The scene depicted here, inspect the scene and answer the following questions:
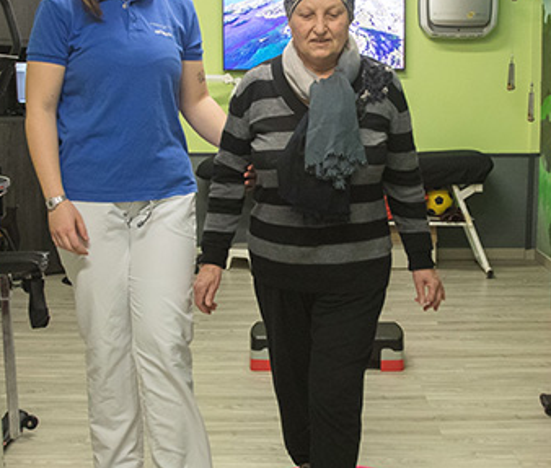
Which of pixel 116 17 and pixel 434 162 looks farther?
pixel 434 162

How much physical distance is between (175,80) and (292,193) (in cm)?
51

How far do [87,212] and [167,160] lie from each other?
0.22m

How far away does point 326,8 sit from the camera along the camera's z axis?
1824 mm

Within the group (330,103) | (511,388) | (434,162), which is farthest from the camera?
(434,162)

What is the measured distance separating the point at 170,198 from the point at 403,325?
2470 mm

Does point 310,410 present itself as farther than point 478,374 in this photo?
No

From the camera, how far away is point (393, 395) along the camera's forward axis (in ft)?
10.9

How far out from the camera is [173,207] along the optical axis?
2.10 m

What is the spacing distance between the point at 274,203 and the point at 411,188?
0.32m

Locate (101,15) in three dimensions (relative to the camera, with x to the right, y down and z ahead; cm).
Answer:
(-40, -51, 201)

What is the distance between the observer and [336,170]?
5.81 ft

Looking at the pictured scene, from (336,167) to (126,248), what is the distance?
23.7 inches

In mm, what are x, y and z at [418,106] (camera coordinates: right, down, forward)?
(1018, -908, 6029)

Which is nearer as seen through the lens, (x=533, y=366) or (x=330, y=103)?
(x=330, y=103)

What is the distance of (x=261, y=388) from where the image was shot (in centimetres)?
344

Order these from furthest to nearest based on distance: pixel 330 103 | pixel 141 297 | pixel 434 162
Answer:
pixel 434 162, pixel 141 297, pixel 330 103

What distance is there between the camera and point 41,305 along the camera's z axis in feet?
6.67

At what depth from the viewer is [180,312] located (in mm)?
2121

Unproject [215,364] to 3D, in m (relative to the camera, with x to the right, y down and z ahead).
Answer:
(-0.25, 0.56, 3.77)

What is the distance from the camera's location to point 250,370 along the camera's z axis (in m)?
3.67

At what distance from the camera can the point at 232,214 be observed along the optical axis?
2042mm

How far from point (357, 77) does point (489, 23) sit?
430 centimetres
